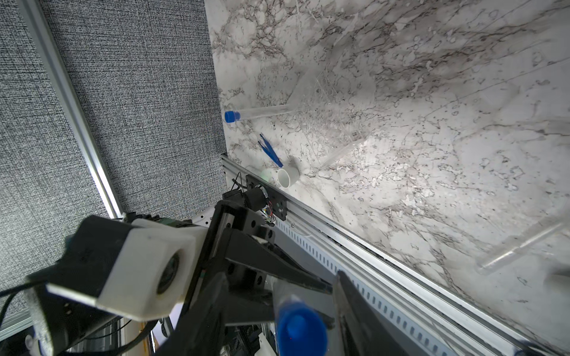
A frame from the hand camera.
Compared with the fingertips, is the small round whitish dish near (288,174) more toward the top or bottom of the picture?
The small round whitish dish near (288,174) is nearer the top of the picture than the fingertips.
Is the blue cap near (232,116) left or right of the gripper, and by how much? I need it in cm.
6.0 cm left to line up with the blue cap near (232,116).
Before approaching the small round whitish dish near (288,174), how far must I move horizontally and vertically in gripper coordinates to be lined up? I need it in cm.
The sideways and vertical offset from the gripper's axis to the small round whitish dish near (288,174) is 2.7 cm right and 10.9 cm down.
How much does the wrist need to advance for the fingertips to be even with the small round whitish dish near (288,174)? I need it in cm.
Around 31.2 cm to go.
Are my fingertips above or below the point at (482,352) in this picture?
The fingertips appear above the point at (482,352) in the picture.
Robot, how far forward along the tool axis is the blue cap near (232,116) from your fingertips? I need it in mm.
227 mm along the approach axis.
